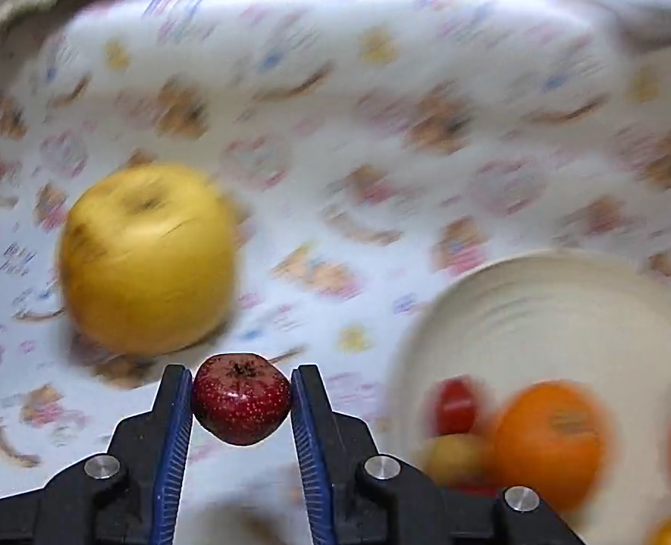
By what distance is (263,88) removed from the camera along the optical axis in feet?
0.691

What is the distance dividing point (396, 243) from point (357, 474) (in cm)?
18.5

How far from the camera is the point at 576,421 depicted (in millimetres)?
136

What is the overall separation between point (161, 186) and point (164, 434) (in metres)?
0.135

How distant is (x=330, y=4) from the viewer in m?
0.181

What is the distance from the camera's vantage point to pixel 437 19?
17.8 cm

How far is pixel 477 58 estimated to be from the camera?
7.33 inches

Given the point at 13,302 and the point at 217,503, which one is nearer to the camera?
the point at 217,503

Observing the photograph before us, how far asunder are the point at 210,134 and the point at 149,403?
0.465 ft

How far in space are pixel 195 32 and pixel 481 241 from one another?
0.182 metres

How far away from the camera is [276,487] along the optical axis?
0.544 ft

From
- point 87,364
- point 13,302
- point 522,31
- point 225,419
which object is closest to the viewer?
point 225,419

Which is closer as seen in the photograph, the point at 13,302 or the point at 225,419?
the point at 225,419

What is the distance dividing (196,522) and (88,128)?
225 millimetres

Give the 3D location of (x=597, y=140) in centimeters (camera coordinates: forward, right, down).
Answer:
(20.0, 13.4, -6.2)

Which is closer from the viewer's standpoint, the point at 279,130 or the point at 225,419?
the point at 225,419

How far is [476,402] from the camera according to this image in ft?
0.553

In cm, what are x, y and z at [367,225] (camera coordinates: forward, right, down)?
(25.4, 1.8, -2.5)

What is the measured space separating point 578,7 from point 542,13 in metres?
0.022

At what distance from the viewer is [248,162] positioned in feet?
0.800

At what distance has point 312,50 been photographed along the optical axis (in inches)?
7.63

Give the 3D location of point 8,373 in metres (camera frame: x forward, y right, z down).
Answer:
(0.194, -0.167, 0.055)

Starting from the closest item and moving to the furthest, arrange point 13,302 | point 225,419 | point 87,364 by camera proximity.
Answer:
point 225,419 → point 87,364 → point 13,302
